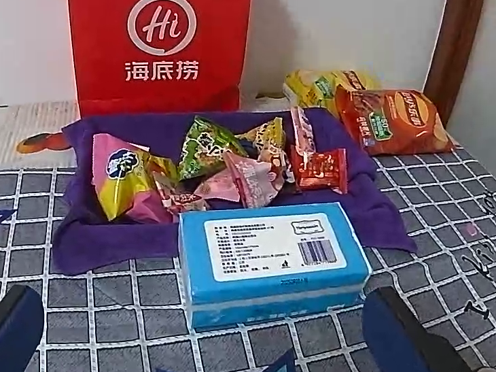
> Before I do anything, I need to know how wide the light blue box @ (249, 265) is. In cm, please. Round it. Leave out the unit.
10
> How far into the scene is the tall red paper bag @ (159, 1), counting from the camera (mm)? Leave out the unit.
467
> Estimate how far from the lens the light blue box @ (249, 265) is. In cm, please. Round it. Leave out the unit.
33
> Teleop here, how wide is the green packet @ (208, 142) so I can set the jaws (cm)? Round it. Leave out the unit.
6
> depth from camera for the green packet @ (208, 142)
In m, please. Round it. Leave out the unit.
0.45
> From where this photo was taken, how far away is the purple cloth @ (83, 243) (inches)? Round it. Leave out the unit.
15
